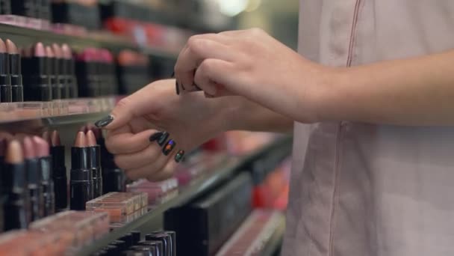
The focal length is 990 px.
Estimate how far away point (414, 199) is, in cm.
99.8
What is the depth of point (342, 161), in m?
1.057
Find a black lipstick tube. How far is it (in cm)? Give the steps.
Location: (60, 177)
Edges: (57, 146), (61, 209)
Span in the image = √((61 - 57)² + (209 - 146)²) = 63 px
Real span ≈ 6.6 cm
Depth = focal length · real span / span in the image = 990 · 6.6 / 63 = 103.7 cm
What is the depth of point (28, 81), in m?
1.111
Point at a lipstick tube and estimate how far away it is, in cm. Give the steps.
Location: (35, 189)
Edges: (33, 158), (37, 218)
Span in the image = √((37 - 33)² + (218 - 158)²) = 60 px
Real span ≈ 5.4 cm
Depth = focal length · real span / span in the image = 990 · 5.4 / 60 = 89.1 cm
